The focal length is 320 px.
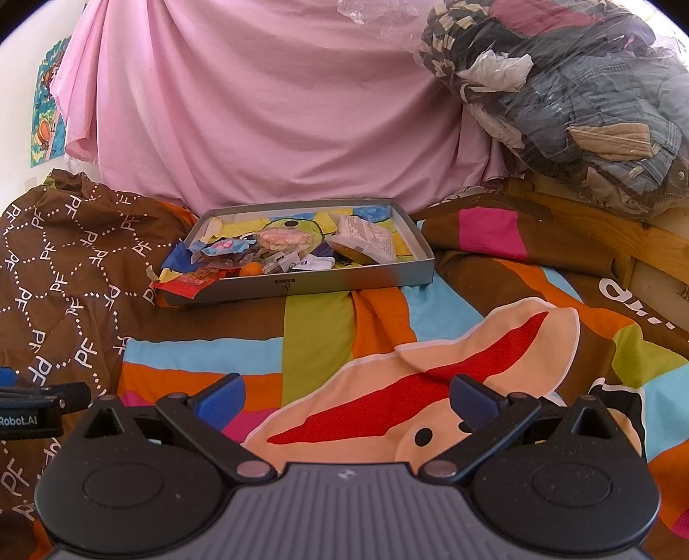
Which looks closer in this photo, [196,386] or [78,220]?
[196,386]

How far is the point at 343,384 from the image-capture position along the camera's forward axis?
29.4cm

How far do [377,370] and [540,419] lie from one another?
0.246 meters

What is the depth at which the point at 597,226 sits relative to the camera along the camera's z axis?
38.8 centimetres

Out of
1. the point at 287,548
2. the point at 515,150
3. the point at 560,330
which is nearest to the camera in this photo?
the point at 287,548

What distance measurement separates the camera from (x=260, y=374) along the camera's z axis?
12.23 inches

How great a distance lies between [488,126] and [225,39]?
1.759 feet

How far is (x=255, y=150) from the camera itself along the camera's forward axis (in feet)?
1.748

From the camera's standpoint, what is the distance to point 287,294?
1.251ft

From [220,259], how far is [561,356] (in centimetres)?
39.3

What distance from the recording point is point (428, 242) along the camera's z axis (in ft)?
1.418

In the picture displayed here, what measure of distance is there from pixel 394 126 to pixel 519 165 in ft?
0.937

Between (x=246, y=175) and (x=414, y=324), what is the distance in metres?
0.417

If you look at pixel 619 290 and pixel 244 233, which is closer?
pixel 619 290

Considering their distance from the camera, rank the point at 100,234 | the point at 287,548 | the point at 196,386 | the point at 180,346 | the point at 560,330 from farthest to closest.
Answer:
the point at 100,234, the point at 180,346, the point at 196,386, the point at 560,330, the point at 287,548

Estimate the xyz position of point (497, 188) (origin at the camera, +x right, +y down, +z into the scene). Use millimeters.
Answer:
(300, -221, 569)

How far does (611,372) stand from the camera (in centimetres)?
17.8

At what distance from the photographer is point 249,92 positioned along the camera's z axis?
1.633ft

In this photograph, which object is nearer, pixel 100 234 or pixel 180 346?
pixel 180 346

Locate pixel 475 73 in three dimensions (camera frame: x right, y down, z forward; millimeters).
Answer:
(185, -329, 355)

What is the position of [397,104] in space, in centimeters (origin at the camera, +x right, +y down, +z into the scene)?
(9.5, -37.5, 53.4)

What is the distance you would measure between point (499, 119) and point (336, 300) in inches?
15.85

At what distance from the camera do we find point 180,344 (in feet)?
1.064
